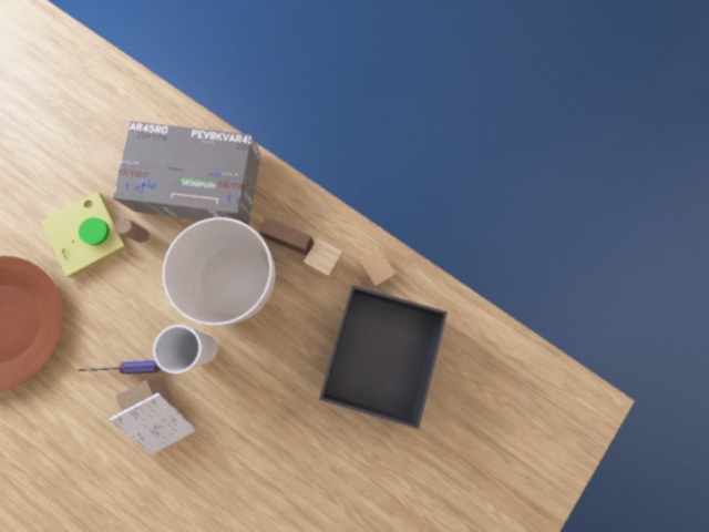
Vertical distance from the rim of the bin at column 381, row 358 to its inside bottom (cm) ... 6.2 cm
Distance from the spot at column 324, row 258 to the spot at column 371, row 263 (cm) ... 8.5 cm
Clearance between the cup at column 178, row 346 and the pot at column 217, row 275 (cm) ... 1.0 cm
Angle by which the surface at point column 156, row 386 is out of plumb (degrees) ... 0 degrees
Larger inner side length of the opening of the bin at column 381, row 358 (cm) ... 17.1 cm
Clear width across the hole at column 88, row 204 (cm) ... 1.5 cm
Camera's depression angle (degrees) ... 80 degrees
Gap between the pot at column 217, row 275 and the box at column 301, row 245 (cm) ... 1.2 cm
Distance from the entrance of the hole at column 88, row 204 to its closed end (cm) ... 0.8 cm
